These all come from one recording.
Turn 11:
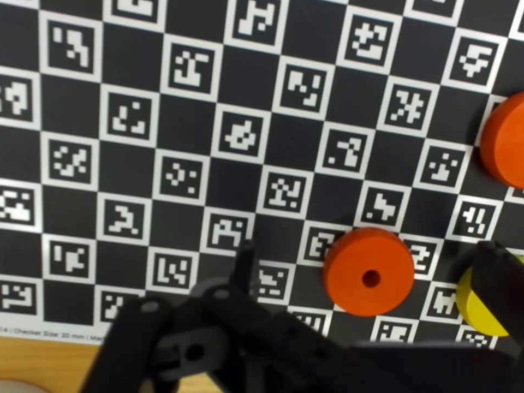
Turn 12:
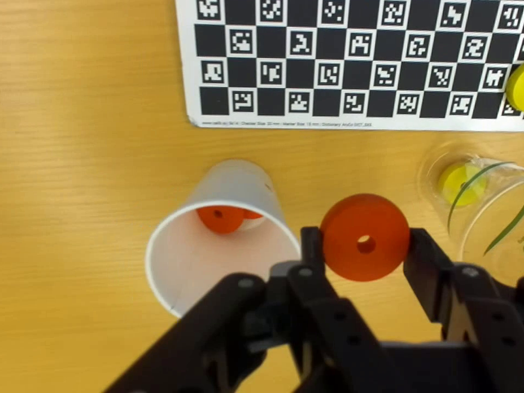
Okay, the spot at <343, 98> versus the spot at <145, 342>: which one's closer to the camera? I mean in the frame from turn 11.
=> The spot at <145, 342>.
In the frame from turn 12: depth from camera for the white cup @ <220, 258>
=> 29.4 centimeters.
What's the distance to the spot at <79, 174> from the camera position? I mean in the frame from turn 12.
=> 32.0 centimeters.
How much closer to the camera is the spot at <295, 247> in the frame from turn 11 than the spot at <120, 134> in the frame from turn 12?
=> 14.3 centimeters.
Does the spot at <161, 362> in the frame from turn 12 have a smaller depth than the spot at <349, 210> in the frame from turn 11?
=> Yes.
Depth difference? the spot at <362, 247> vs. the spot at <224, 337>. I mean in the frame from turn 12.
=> 6.5 centimeters.
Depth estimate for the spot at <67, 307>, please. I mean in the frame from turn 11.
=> 17.2 centimeters.
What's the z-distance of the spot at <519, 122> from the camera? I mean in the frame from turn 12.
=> 29.1 centimeters.
